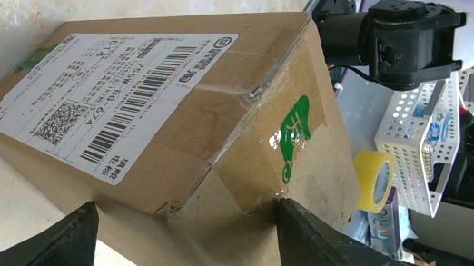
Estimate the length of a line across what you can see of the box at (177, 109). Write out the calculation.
Physical span ≈ 20.3 cm
Edges: (56, 30), (345, 220)
Span in pixels = sqrt((345 - 56)^2 + (220 - 30)^2) = 346 px
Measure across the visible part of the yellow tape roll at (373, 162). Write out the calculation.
Physical span ≈ 10.6 cm
Edges: (374, 151), (374, 212)
Span in pixels = 212 - 151 = 61 px
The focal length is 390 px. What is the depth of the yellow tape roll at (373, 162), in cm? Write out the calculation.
Depth = focal length * physical span / span in pixels = 390 * 10.6 / 61 = 67.8 cm
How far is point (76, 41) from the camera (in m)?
0.221
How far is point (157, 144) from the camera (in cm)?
12.8
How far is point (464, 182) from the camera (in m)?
4.385
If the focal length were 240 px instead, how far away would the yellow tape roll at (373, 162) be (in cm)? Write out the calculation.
Depth = focal length * physical span / span in pixels = 240 * 10.6 / 61 = 41.7 cm
